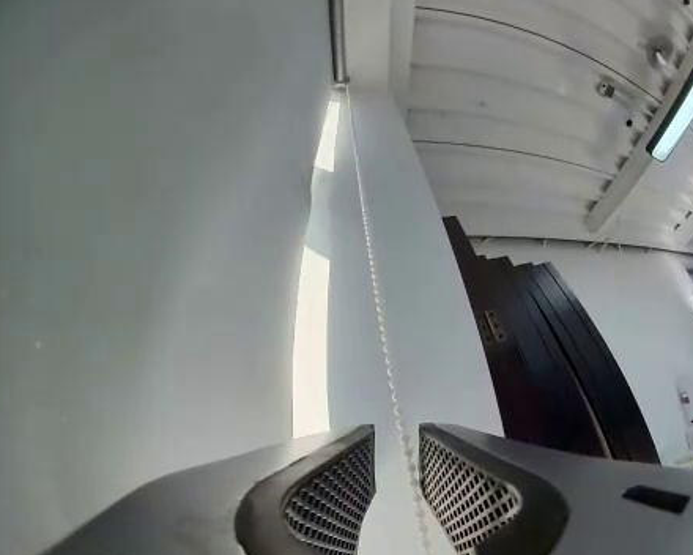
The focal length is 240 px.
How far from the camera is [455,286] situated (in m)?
0.277

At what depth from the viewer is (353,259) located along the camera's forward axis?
319 mm

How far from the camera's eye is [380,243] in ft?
1.089

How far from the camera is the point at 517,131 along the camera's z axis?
3.938ft

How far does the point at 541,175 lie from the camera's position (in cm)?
137.4

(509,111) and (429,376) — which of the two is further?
(509,111)

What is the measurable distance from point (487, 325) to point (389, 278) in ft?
0.516

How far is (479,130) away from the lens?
1258mm

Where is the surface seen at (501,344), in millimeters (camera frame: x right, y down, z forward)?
(210, 89, 272)

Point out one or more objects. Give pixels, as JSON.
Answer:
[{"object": "chain", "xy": [380, 319]}]

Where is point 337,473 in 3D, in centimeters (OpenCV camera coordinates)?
(-0.6, 7.3, 7.2)

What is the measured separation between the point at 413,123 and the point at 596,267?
2.026 m

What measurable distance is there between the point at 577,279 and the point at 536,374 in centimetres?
192.3

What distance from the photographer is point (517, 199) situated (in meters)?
1.554

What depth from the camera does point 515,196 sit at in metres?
1.537

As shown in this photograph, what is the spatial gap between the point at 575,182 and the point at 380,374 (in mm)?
2251

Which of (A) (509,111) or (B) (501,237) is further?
(B) (501,237)

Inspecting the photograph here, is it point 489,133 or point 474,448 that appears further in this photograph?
point 489,133
